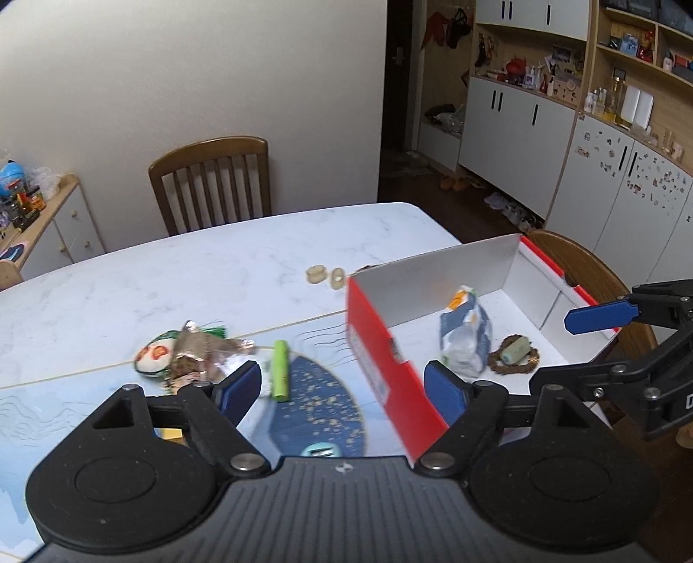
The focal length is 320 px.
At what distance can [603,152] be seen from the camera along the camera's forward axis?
1.20 meters

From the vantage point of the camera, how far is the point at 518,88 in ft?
5.22

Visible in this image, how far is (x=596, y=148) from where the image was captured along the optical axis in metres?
1.24

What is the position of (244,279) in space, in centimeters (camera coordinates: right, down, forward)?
(-15.3, -1.5, 49.1)

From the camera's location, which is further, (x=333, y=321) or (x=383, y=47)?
(x=383, y=47)

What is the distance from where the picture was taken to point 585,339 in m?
0.33

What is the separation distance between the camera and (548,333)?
0.40 meters

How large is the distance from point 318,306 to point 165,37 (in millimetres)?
1051

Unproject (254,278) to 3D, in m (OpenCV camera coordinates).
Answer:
(-0.136, -0.016, 0.491)

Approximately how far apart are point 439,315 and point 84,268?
0.67 meters

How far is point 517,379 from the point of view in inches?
14.11

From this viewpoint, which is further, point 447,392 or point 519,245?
point 519,245

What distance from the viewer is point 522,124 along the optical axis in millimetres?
1680

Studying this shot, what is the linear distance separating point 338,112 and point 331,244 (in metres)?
0.84

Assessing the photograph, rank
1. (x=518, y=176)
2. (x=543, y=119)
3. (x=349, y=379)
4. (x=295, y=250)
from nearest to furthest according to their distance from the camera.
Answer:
(x=349, y=379)
(x=295, y=250)
(x=543, y=119)
(x=518, y=176)

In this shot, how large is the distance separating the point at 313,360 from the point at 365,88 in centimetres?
114.7

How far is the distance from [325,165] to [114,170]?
84.6cm

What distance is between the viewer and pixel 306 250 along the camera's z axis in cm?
54.4

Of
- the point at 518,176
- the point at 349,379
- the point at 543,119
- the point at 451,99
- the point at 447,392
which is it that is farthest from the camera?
the point at 451,99

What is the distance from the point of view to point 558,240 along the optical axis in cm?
55.7

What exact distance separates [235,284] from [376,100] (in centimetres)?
105.9

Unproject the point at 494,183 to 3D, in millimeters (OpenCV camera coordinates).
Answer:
(1108, -770, 2097)

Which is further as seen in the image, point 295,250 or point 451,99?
point 451,99
